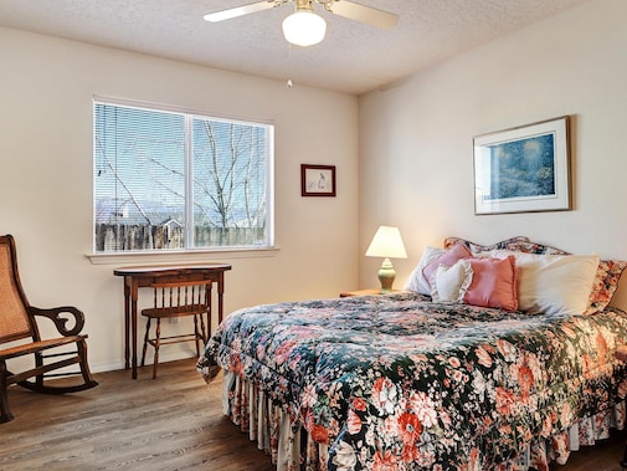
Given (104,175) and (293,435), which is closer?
(293,435)

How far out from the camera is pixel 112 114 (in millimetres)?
3836

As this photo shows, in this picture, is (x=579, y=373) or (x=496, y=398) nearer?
(x=496, y=398)

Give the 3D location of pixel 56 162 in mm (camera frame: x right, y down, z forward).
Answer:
(-1958, -561, 3576)

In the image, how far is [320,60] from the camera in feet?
13.0

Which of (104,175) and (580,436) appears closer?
(580,436)

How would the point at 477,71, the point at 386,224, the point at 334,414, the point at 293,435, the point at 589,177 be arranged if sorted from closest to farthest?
the point at 334,414
the point at 293,435
the point at 589,177
the point at 477,71
the point at 386,224

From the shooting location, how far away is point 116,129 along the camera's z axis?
12.6 ft

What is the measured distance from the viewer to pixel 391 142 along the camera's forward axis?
4.59 metres

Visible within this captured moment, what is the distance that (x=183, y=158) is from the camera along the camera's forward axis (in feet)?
13.6

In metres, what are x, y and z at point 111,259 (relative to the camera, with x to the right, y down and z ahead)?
(-1.64, 0.19, 3.79)

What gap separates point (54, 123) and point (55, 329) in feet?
5.17

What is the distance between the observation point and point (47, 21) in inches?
129

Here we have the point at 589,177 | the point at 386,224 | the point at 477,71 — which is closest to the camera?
the point at 589,177

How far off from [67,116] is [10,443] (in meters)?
2.32

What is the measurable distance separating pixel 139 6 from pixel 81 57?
0.93 meters

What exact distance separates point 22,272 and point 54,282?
0.22 metres

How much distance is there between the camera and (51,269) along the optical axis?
3.59 metres

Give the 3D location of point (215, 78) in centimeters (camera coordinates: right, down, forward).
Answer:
(-89, -143, 420)

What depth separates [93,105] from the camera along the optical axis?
12.2 feet

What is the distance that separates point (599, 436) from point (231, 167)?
3.50m

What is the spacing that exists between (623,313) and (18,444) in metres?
3.45

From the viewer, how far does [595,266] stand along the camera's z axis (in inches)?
105
